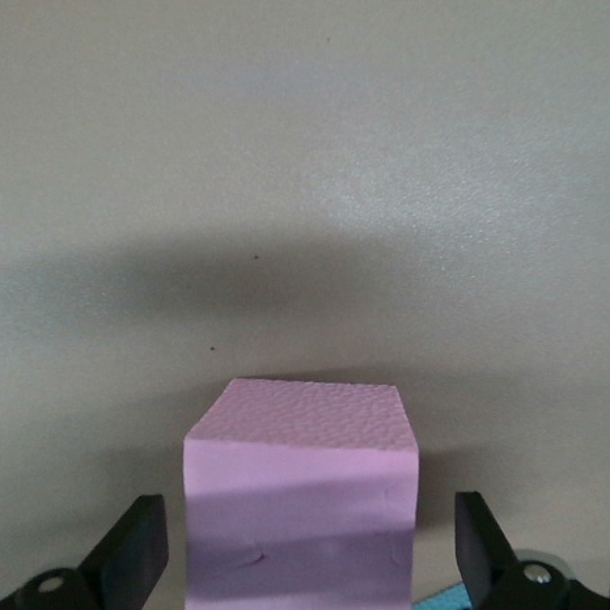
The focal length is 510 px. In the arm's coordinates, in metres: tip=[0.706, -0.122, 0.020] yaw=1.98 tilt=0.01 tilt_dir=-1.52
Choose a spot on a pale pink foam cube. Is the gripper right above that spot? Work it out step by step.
Pale pink foam cube: pixel (303, 504)
Where the gripper would land: (311, 500)
Gap right in the picture ≈ 0.001 m
Gap up in the picture ≈ 0.017 m
Picture right, in the arm's axes = (cos(yaw), sin(yaw)) = (cos(1.98), sin(1.98)) = (-0.398, 0.917)
Picture up, in the arm's axes = (-sin(yaw), cos(yaw)) = (-0.917, -0.398)
Move = gap right × picture right + gap up × picture up = 0.001 × (-0.398, 0.917) + 0.017 × (-0.917, -0.398) = (-0.016, -0.006) m
Target = tip + move = (0.706, -0.122) + (-0.016, -0.006) = (0.690, -0.128) m
Length of the move = √((-0.016)² + (-0.006)²) = 0.017 m
Lined up (within 0.02 m)? 0.017 < 0.02, so yes
